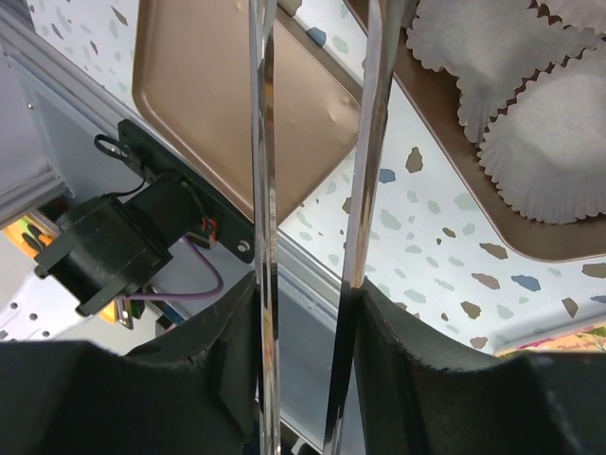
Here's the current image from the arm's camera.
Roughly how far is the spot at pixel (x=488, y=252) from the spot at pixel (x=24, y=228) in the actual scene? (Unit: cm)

74.0 cm

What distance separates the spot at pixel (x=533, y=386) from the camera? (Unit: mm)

33 mm

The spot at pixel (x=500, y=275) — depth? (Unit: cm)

26.2 cm

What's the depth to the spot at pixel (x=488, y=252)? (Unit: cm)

25.6 cm

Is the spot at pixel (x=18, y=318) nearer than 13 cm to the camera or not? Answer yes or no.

no

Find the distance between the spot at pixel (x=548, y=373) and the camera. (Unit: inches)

1.3 in

